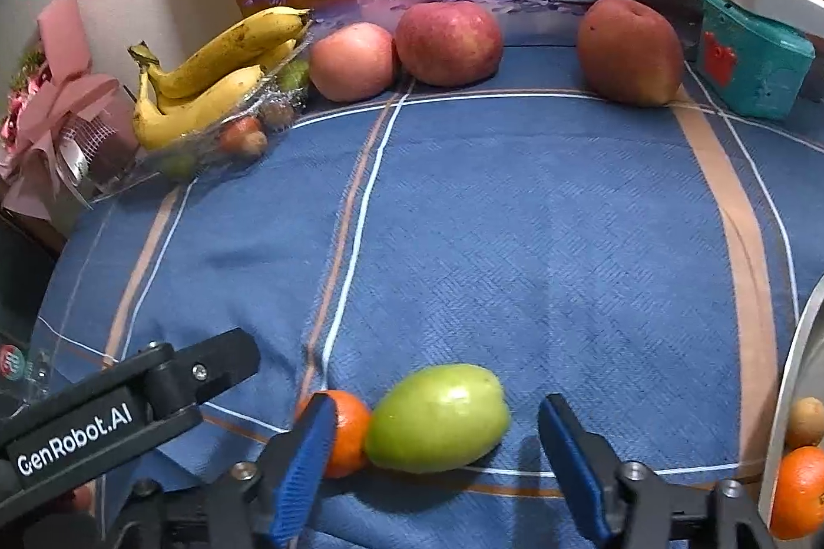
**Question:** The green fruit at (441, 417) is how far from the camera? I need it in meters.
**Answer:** 0.110

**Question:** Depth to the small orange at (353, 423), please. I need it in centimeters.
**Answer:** 12.7

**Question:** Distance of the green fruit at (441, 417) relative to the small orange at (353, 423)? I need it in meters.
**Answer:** 0.037

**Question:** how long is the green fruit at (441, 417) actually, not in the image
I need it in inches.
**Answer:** 2.0

